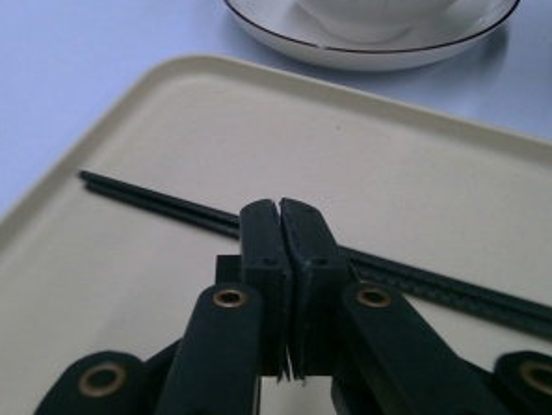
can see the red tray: no
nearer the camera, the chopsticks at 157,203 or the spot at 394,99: chopsticks at 157,203
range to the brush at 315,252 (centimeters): no brush in view
